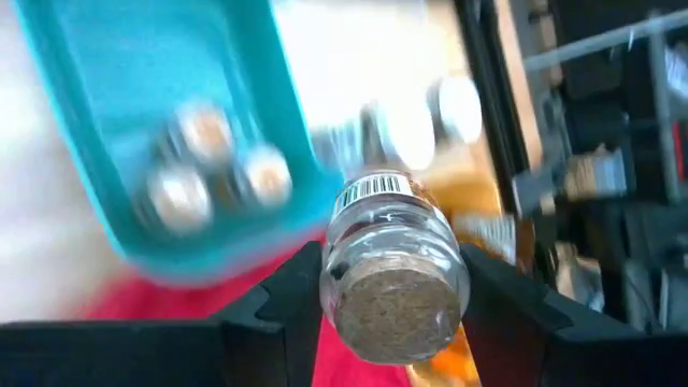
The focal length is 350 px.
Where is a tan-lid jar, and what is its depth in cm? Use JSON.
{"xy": [397, 289], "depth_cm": 8.1}
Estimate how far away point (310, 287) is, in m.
0.078
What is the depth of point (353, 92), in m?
0.356
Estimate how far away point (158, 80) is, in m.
0.242
